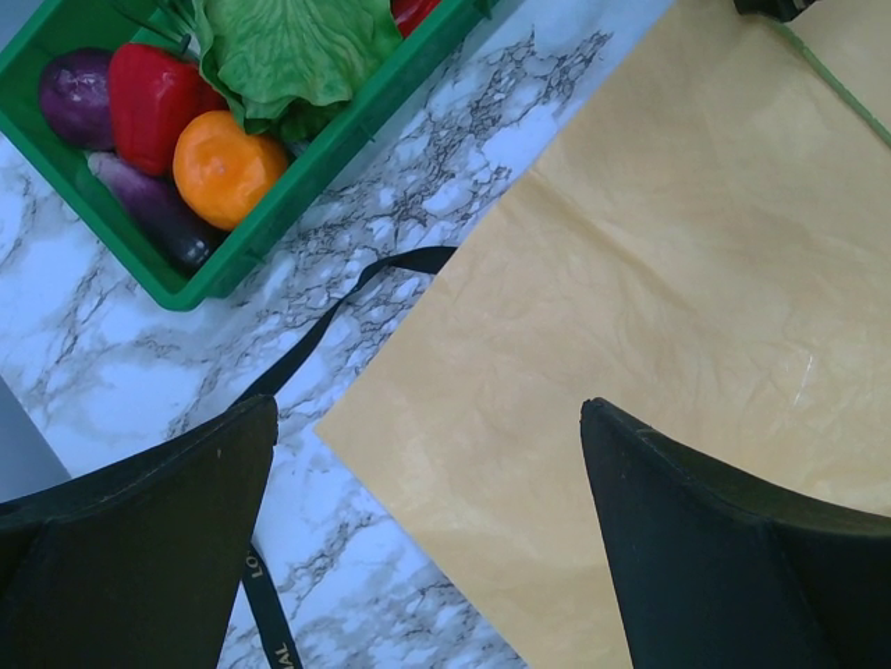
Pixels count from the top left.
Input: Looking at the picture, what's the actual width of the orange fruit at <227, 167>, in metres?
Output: That'd be about 0.075 metres.
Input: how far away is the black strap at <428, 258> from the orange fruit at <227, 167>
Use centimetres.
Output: approx 15.2 centimetres
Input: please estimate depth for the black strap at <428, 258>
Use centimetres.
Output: Approximately 40.7 centimetres.
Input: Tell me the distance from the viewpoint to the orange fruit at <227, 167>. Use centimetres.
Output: Close to 37.3 centimetres.
